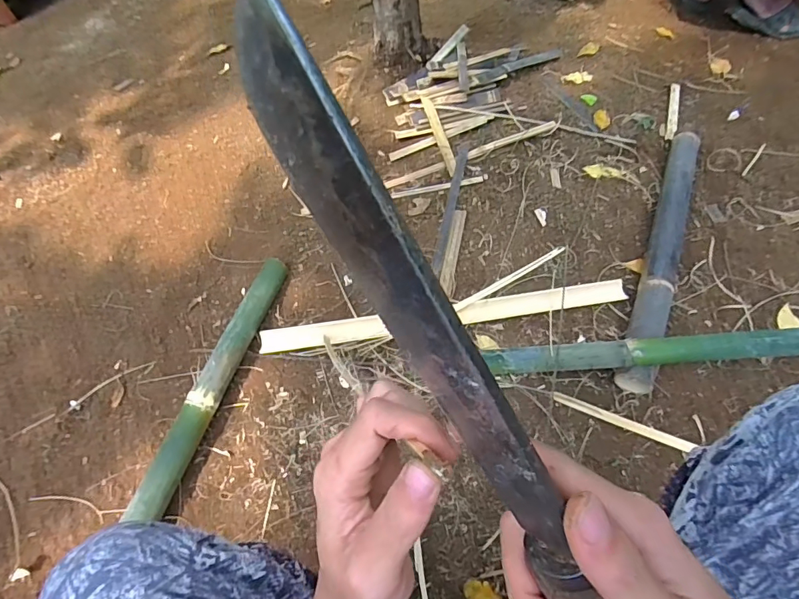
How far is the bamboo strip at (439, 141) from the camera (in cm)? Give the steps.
Edges: (424, 97), (453, 173)
Real span ~ 19.9 cm
Span in pixels = sqrt((453 - 424)**2 + (173 - 97)**2) = 81 px
Focal length ~ 460 px
Distance from the camera = focal length * real span / span in pixels = 460 * 19.9 / 81 = 113.0 cm
